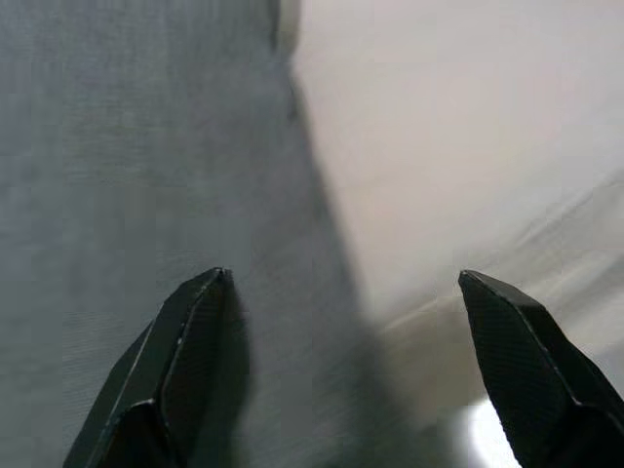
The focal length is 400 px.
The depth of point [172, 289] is 0.103 metres.
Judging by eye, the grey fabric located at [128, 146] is 0.124 metres from the camera.
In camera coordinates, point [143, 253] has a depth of 0.106 metres.
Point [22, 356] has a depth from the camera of 0.096 metres.
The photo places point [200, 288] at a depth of 0.091 metres.
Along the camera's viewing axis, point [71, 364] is 0.097 metres out.
